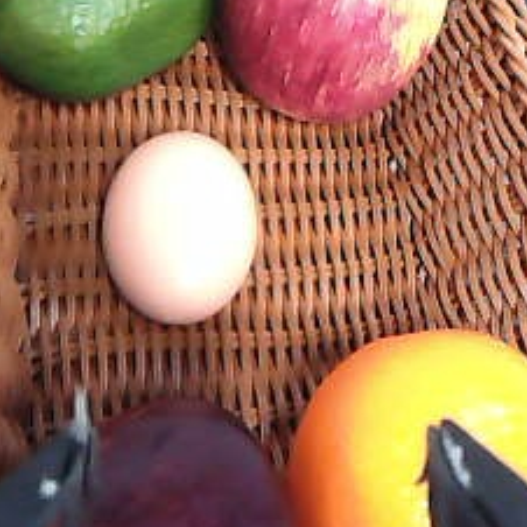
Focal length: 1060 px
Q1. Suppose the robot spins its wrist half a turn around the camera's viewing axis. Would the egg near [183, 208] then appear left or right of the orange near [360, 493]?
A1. right

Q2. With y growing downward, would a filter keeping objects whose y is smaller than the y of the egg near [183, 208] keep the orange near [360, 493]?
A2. no

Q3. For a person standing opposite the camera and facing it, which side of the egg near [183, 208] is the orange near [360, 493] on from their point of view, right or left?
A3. left

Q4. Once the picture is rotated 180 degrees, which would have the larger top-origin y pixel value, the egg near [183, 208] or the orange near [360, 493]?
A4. the egg

